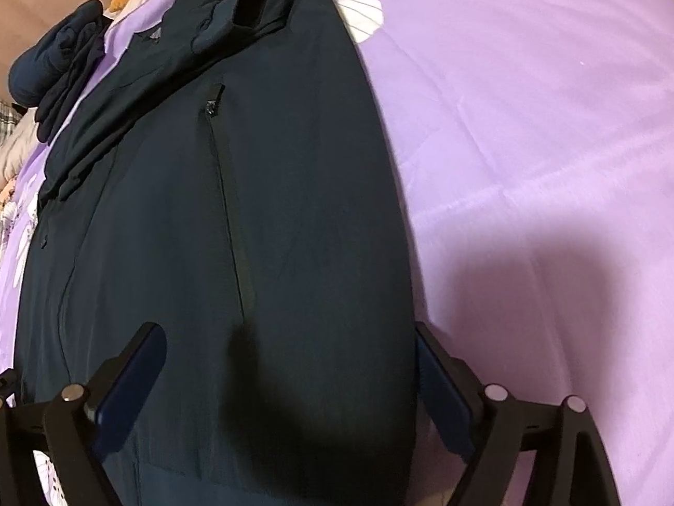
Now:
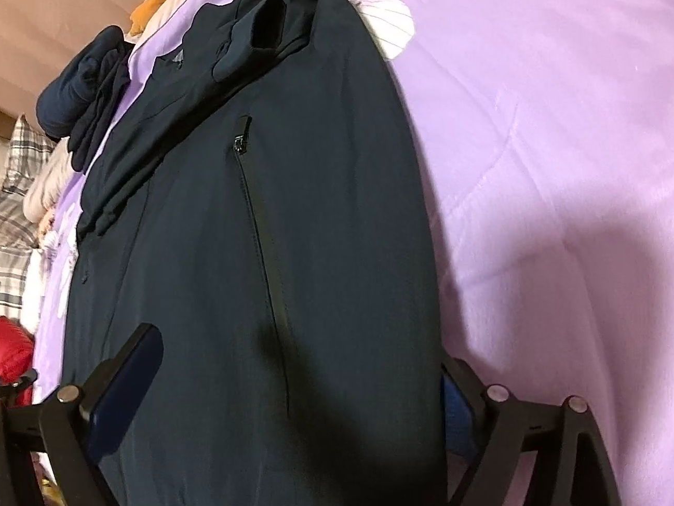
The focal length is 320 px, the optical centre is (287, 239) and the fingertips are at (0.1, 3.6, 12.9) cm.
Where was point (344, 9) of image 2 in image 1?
out of view
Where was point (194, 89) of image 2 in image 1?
[171, 61]
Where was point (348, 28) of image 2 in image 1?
[323, 14]
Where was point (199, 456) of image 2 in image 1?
[152, 412]
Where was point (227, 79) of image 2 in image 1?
[205, 51]
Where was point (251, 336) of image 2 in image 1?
[213, 297]
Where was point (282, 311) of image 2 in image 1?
[245, 270]
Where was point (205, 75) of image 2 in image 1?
[184, 48]
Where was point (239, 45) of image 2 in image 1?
[220, 22]
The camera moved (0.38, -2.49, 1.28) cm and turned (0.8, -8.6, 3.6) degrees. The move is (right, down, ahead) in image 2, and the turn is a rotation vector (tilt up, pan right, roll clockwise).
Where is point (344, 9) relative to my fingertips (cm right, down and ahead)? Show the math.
Match in image 1: out of view, so can't triangulate
Estimated depth ≈ 17.4 cm
Right of the camera ≈ 3.9 cm
Down from the camera ≈ -15.6 cm
From the fingertips = (right, down, depth) - fingertips = (3.9, -15.6, 17.4) - (0.1, 3.6, 12.9) = (3.8, -19.2, 4.5) cm
Would the fingertips close on that exact spot? no
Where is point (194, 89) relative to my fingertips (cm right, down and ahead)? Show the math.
Match in image 1: (171, 61)
Lens distortion: too large to triangulate
Estimated depth ≈ 25.6 cm
Right of the camera ≈ -8.3 cm
Down from the camera ≈ -13.4 cm
From the fingertips = (right, down, depth) - fingertips = (-8.3, -13.4, 25.6) - (0.1, 3.6, 12.9) = (-8.4, -17.0, 12.7) cm
Would the fingertips close on that exact spot? no
